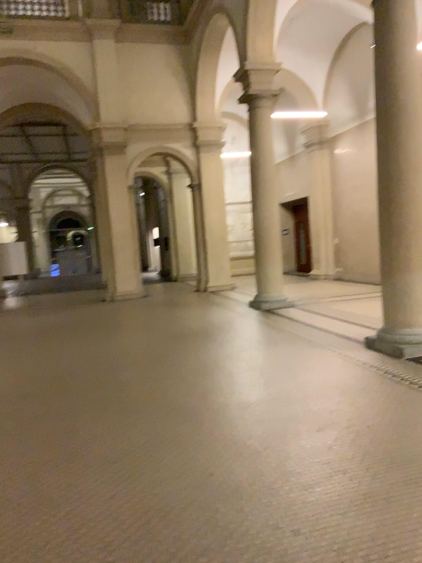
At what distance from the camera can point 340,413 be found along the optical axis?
12.0 ft

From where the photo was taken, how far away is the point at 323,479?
2.70 metres

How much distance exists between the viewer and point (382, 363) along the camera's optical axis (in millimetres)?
4867

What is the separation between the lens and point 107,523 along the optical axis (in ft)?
7.88

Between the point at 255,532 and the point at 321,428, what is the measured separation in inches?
50.4

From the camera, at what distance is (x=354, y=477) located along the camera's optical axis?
8.85ft

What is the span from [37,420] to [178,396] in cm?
122

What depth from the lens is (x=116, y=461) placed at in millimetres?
3080

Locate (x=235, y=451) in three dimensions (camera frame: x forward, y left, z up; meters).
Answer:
(3.14, -0.17, -1.18)

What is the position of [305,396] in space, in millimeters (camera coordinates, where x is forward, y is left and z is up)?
(4105, -838, -1057)

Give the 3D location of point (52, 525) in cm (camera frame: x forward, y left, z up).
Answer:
(241, 81, -129)

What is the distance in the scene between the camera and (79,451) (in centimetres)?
328

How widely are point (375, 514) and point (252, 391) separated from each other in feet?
6.66

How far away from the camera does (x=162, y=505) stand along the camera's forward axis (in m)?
2.54

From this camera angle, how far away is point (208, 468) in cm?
292
